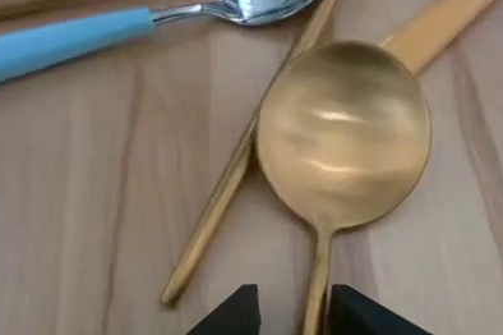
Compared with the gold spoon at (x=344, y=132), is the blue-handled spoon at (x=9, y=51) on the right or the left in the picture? left
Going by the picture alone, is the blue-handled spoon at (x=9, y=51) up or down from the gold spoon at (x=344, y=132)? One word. up
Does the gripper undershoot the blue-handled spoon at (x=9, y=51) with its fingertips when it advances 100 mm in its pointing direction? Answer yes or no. no
